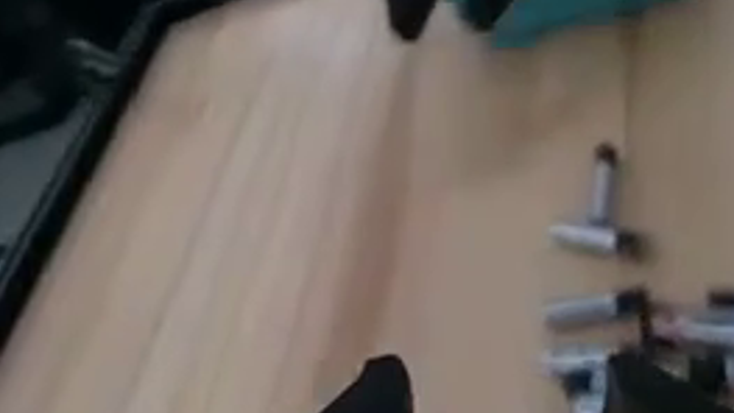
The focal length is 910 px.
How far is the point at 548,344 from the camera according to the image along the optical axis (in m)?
0.354

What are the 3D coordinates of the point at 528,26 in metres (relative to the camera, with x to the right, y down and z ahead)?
(0.087, -0.096, 0.486)

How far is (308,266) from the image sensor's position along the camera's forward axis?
46.3cm

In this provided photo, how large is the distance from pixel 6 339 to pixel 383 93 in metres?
0.276

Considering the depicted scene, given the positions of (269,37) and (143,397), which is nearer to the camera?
(143,397)

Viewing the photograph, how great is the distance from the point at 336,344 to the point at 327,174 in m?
0.123

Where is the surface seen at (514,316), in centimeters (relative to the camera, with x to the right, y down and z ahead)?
(6.2, 4.6, 37.3)

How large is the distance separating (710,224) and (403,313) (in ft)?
0.451

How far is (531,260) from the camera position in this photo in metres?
0.388

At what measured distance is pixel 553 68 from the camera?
47.0cm

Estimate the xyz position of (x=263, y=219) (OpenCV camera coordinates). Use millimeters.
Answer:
(-57, 7, 512)

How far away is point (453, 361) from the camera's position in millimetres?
374

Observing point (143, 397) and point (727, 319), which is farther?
point (143, 397)

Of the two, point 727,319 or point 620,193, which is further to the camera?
point 620,193

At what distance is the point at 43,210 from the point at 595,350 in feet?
1.385

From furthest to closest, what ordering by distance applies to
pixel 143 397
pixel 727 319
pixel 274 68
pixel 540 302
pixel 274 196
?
pixel 274 68 → pixel 274 196 → pixel 143 397 → pixel 540 302 → pixel 727 319

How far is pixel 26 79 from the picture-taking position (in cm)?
288.3

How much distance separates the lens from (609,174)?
1.283 feet

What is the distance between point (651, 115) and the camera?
40.9cm

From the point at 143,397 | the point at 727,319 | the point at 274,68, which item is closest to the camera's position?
the point at 727,319

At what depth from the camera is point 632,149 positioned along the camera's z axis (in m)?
0.402

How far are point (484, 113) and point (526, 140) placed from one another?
0.039 m

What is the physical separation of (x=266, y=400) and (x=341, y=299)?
5.9cm
